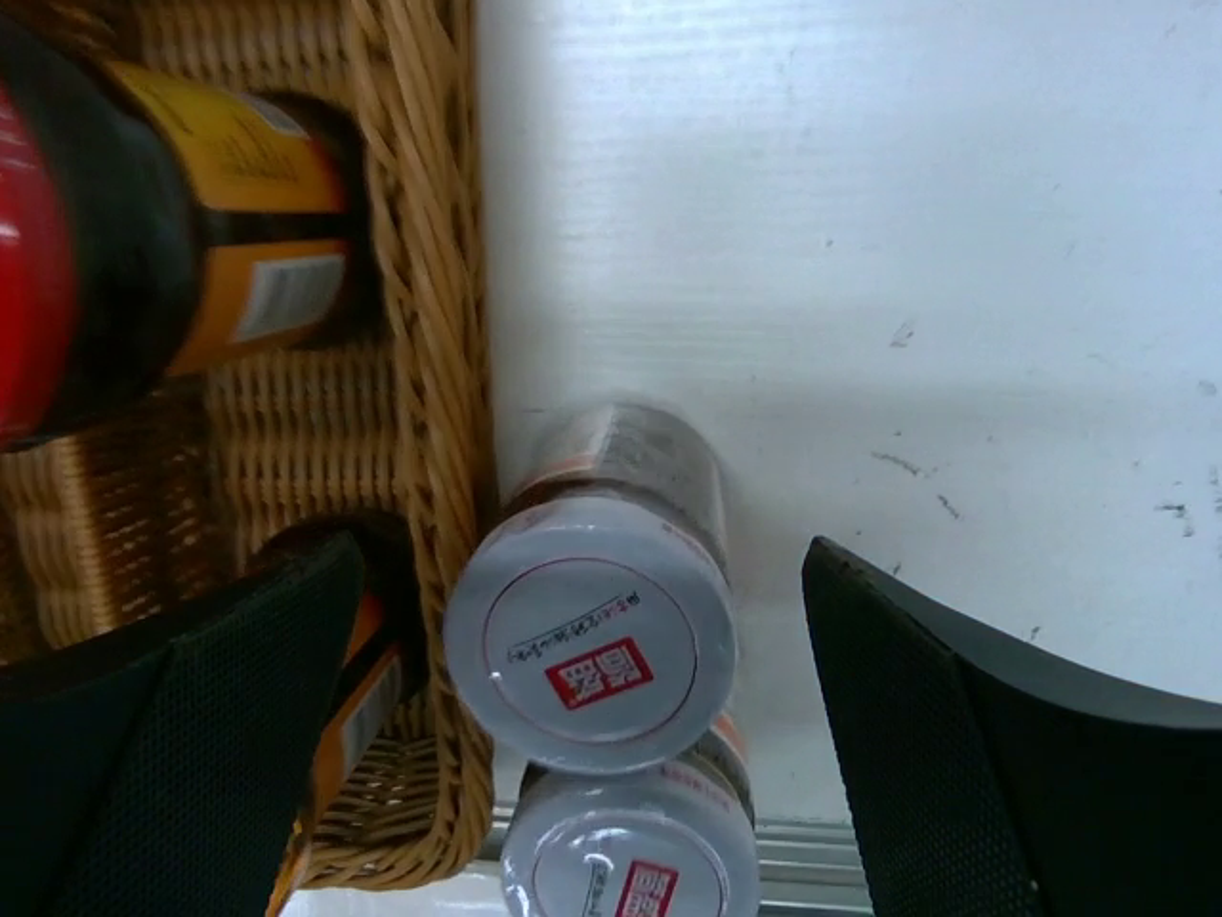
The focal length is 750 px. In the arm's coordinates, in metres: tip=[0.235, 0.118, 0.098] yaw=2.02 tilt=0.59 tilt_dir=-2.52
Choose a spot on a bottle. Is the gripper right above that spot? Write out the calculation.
Bottle: at (592, 644)
Going straight down, the gripper lands at: (579, 553)
Gap right in the image ≈ 0.003 m
Gap up in the image ≈ -0.018 m
Image right, in the arm's axes = (cos(yaw), sin(yaw)) = (cos(2.02), sin(2.02)) = (-0.434, 0.901)
Image up, in the arm's axes = (-sin(yaw), cos(yaw)) = (-0.901, -0.434)
Move = gap right · image right + gap up · image up = 0.003 · (-0.434, 0.901) + (-0.018) · (-0.901, -0.434) = (0.015, 0.011) m
New position = tip + move = (0.235, 0.118) + (0.015, 0.011) = (0.250, 0.129) m
Length of the move = √(0.015² + 0.011²) = 0.019 m
Lined up (within 0.02 m)? 0.019 < 0.02, so yes
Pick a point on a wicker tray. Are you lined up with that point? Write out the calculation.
Wicker tray: at (134, 514)
Going straight down, the gripper lands at: (579, 553)
Gap right in the image ≈ -0.135 m
Gap up in the image ≈ -0.016 m, after correcting for the viewing angle (in raw pixels, the point is above the landing spot)
Image right, in the arm's axes = (cos(yaw), sin(yaw)) = (cos(2.02), sin(2.02)) = (-0.434, 0.901)
Image up, in the arm's axes = (-sin(yaw), cos(yaw)) = (-0.901, -0.434)
Move = gap right · image right + gap up · image up = -0.135 · (-0.434, 0.901) + (-0.016) · (-0.901, -0.434) = (0.073, -0.115) m
New position = tip + move = (0.235, 0.118) + (0.073, -0.115) = (0.308, 0.003) m
Length of the move = √(0.073² + (-0.115)²) = 0.136 m
Lined up (within 0.02 m)? 0.136 ≥ 0.02, so no
